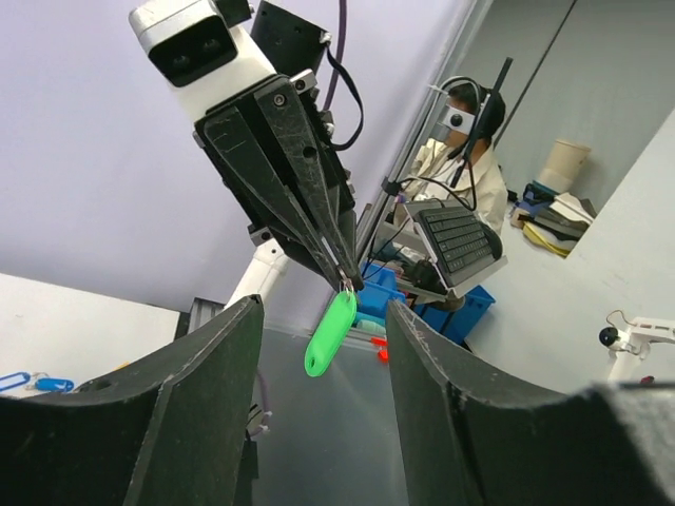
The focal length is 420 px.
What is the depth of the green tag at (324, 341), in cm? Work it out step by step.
True size: about 4.7 cm
Opposite edges: (307, 373), (352, 293)
Size in pixels = sqrt((352 - 307)^2 + (373 - 293)^2) = 92 px
Depth = focal length * true size / size in pixels = 420 * 4.7 / 92 = 21.5 cm
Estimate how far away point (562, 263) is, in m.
2.388
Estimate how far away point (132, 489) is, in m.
0.064
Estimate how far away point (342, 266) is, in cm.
22.6
